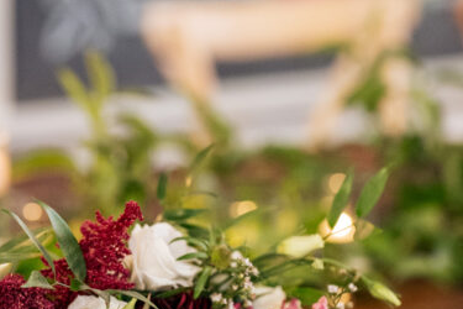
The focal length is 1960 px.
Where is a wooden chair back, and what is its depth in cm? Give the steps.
Location: (285, 36)
Endpoints: (143, 36), (406, 43)
Span in the image = sqrt((406 - 143)^2 + (43 - 36)^2) = 263 px
True span ≈ 39.9 cm
Depth = focal length * true span / span in the image = 1960 * 39.9 / 263 = 297.4 cm
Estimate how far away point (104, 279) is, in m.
1.062
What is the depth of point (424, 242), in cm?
170.1
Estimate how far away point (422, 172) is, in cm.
182.0
